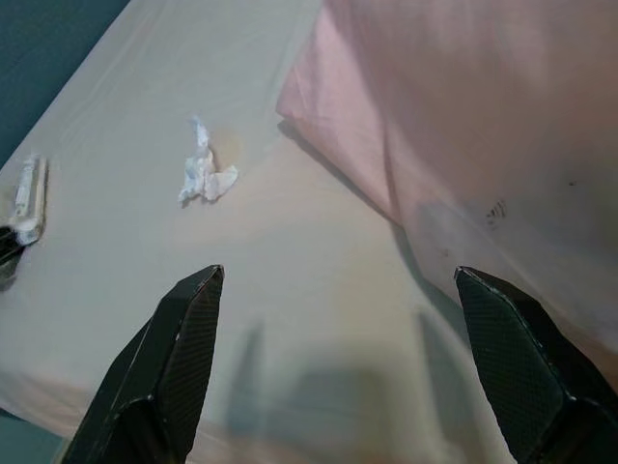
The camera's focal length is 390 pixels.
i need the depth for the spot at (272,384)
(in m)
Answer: 0.185 m
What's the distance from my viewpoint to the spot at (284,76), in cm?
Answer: 34.3 cm
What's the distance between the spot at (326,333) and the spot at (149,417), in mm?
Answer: 127 mm
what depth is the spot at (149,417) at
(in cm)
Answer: 6.6 cm
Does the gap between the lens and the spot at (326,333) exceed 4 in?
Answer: yep
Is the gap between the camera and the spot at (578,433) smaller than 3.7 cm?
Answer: nope
